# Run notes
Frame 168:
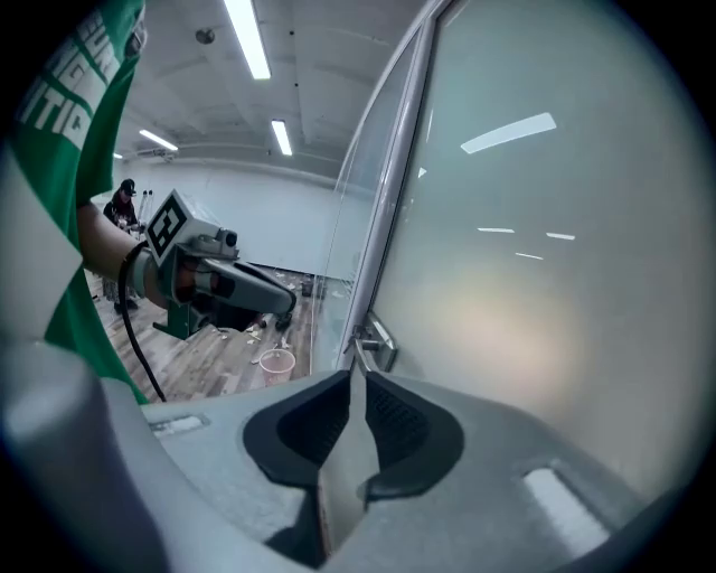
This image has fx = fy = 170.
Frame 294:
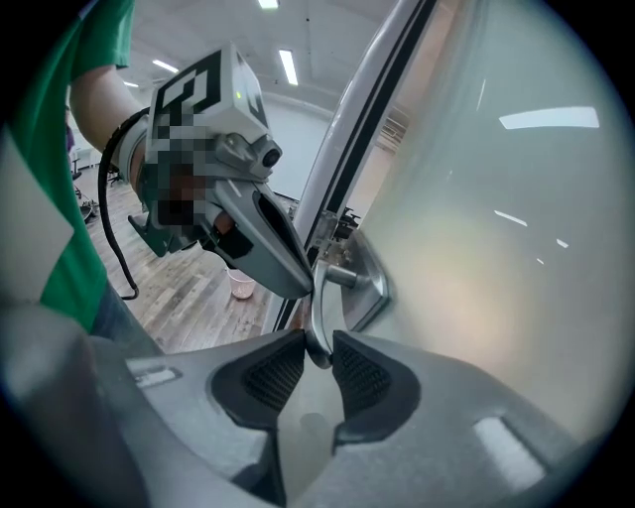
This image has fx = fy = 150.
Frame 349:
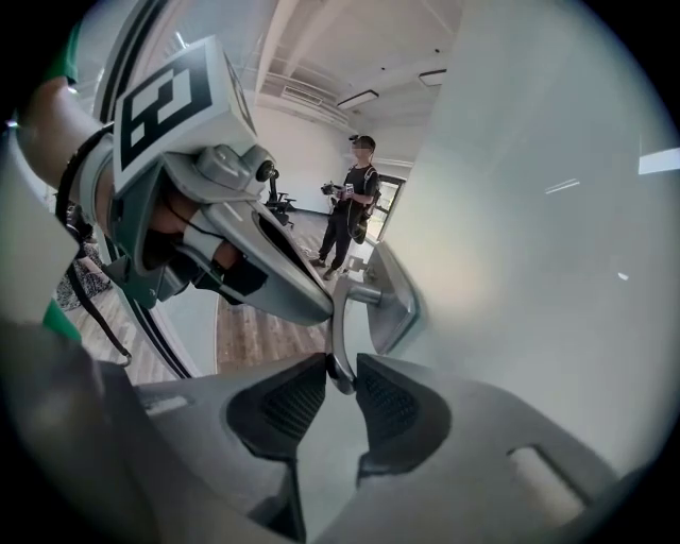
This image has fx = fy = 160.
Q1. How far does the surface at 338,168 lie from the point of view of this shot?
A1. Close to 3940 mm.

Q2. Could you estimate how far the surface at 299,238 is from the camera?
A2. Its depth is about 2765 mm.

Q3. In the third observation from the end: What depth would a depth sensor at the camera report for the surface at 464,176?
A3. Somewhere near 208 mm.

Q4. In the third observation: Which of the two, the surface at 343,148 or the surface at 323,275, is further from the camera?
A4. The surface at 343,148 is the farther one.

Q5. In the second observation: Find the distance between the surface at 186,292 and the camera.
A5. Maybe 963 mm.

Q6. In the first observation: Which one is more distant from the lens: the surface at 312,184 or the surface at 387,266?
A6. I'd go with the surface at 312,184.

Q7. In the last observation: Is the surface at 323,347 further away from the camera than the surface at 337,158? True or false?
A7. False.

